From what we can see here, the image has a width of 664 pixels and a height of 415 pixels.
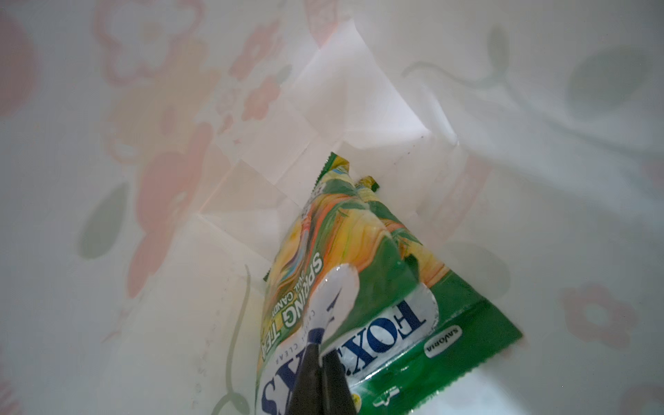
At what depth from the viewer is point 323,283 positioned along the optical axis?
98 mm

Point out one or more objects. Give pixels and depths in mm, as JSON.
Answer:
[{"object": "green-yellow Spring Tea packet", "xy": [358, 234], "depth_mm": 102}]

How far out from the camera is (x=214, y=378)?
144 mm

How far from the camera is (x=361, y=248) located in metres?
0.10

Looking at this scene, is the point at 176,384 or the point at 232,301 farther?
the point at 232,301

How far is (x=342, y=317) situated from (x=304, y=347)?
0.73 inches

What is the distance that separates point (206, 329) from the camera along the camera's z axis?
0.521 feet

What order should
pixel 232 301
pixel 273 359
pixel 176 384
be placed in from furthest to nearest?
pixel 232 301, pixel 176 384, pixel 273 359

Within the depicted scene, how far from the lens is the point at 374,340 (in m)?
0.14

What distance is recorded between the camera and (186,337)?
14.5 centimetres

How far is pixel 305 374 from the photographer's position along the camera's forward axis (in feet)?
0.23

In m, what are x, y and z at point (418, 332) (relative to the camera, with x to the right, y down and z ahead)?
(0.055, 0.057, 0.131)

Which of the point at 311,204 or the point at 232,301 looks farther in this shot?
the point at 232,301

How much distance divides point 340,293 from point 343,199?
0.169ft

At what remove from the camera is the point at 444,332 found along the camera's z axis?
0.413 feet

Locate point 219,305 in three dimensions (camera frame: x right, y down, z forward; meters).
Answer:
(-0.075, 0.057, 0.175)

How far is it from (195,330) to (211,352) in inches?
0.68

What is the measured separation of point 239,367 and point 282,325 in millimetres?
78
